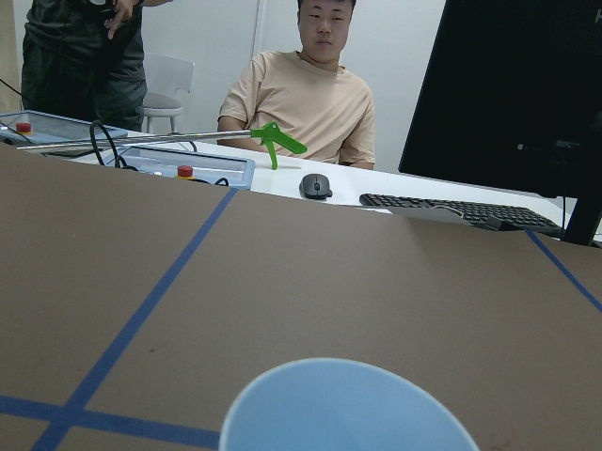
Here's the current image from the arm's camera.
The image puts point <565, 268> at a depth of 51.7 centimetres.
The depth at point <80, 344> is 26.8 centimetres.
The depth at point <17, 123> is 90.3 centimetres.
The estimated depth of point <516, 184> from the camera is 66.9 centimetres.
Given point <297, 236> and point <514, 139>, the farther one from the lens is point <514, 139>.
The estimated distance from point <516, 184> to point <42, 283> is 63.8 centimetres.
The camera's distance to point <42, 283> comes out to 32.3 centimetres.
